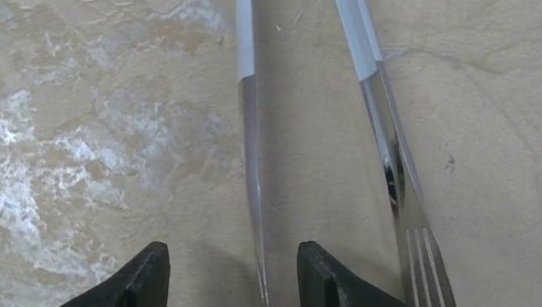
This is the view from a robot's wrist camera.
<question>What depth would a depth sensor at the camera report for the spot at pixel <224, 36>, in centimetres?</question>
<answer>Approximately 18.8 cm.</answer>
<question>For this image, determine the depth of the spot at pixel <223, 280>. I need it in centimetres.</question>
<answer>About 17.6 cm.</answer>
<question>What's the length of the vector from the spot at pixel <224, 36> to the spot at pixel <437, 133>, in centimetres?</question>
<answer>Estimated: 9.2 cm.</answer>
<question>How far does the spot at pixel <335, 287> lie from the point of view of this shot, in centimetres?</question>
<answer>10.3 cm or so.</answer>
